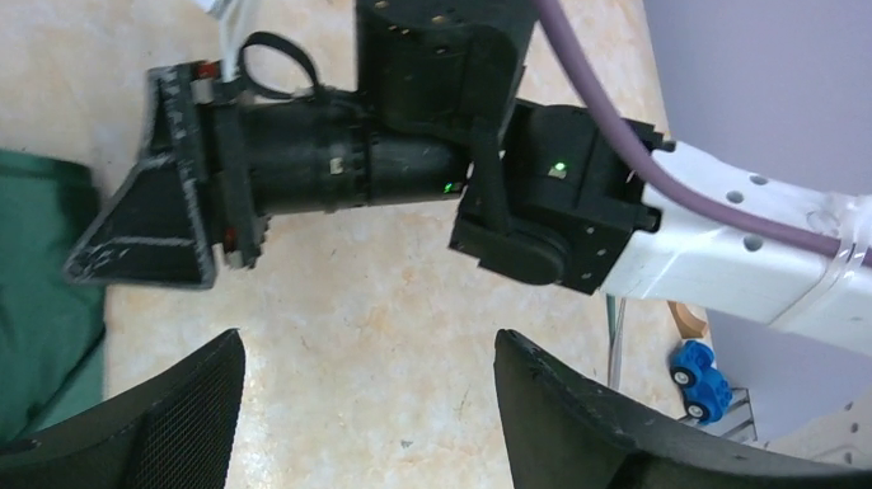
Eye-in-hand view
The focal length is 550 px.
[INFO] the cloth at 3,355 along-axis offset from the fingertips: 5.9 centimeters
[INFO] lateral move to align with the cloth at 3,355: Left: 17.9 centimeters
